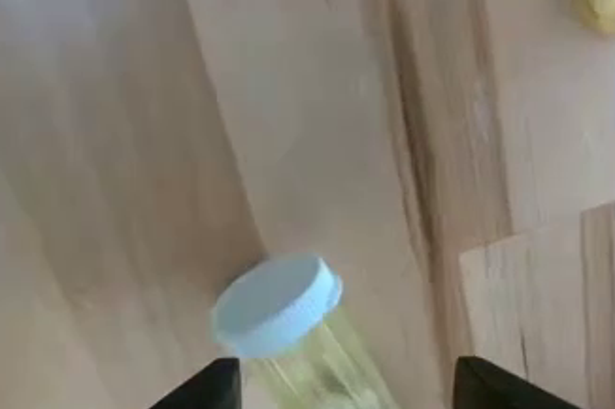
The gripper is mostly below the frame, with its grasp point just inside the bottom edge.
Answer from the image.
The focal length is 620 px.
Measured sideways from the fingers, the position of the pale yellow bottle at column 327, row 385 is 5mm left.
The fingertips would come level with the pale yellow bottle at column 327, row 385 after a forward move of 29mm.
